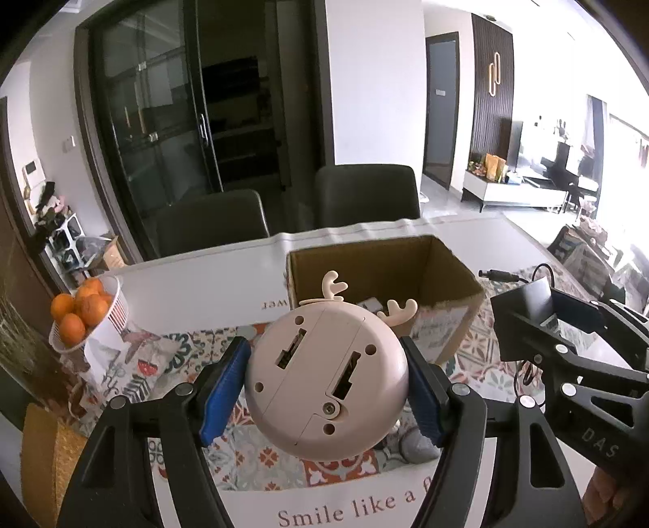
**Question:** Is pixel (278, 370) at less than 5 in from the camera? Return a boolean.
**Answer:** True

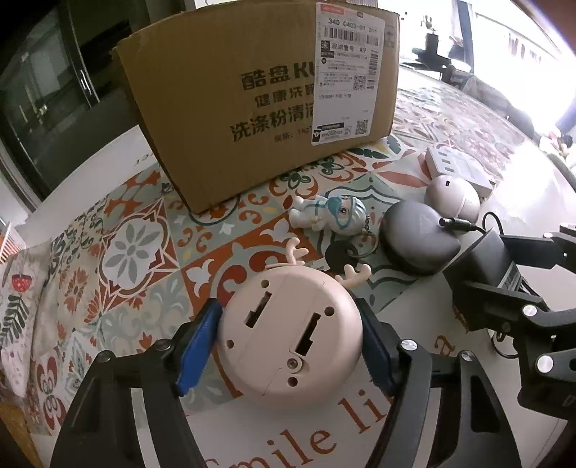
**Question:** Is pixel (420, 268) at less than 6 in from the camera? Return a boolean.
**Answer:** True

